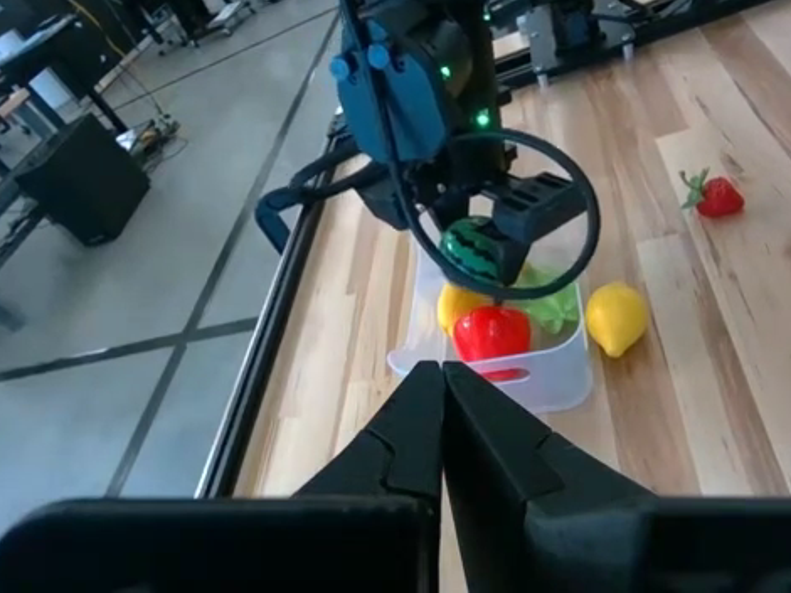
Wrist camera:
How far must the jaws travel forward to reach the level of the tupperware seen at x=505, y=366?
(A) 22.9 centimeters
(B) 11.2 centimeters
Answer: A
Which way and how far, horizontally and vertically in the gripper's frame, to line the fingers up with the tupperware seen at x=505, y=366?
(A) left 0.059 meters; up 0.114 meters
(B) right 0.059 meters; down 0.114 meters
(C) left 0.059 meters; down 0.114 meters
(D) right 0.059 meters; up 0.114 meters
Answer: B
